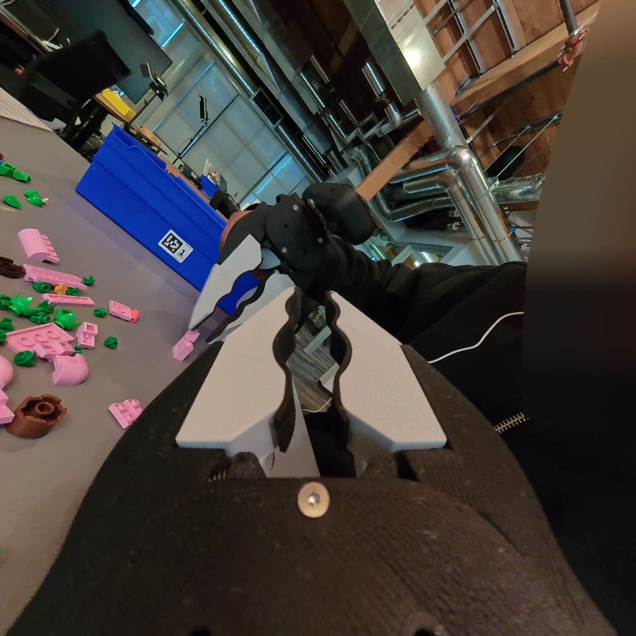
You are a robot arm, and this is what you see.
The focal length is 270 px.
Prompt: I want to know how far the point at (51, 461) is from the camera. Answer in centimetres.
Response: 11.6

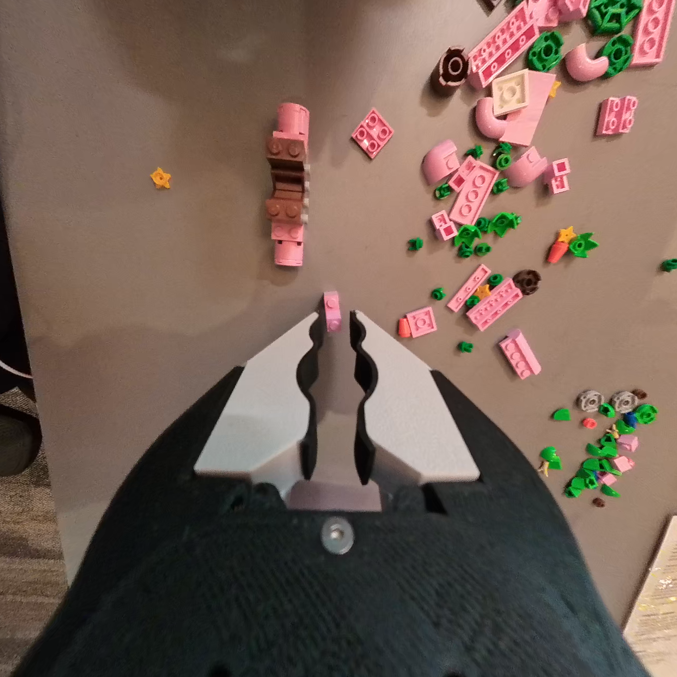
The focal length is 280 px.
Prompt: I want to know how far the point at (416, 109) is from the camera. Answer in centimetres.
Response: 15.0

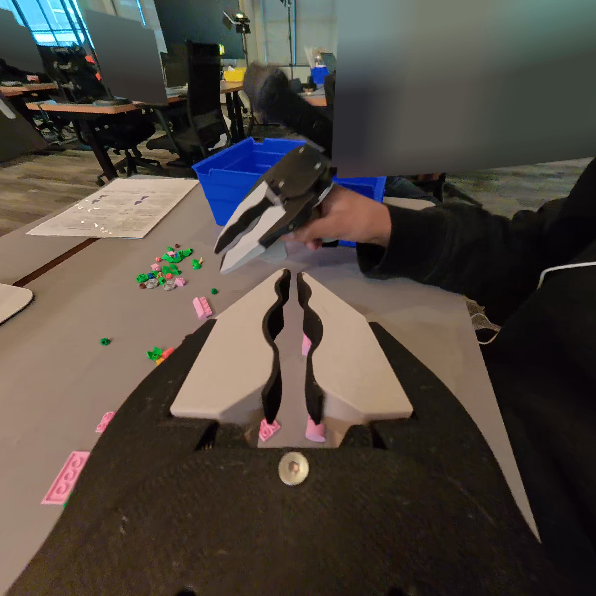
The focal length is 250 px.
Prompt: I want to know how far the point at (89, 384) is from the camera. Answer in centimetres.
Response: 23.9

